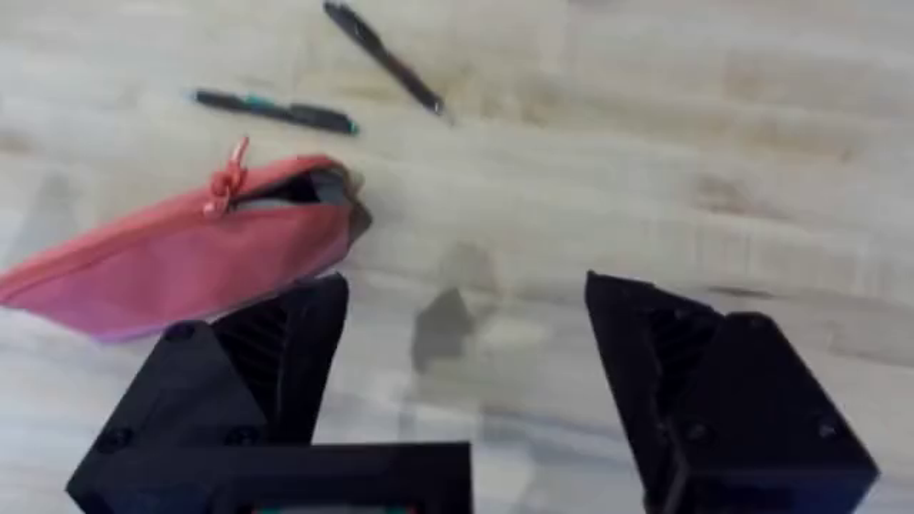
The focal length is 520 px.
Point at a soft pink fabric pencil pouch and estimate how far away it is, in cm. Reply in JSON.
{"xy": [210, 249], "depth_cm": 33.0}
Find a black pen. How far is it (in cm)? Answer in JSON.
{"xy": [296, 113], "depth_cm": 41.1}
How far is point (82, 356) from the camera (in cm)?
40.1
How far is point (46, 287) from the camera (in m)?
0.325
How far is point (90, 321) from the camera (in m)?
0.355
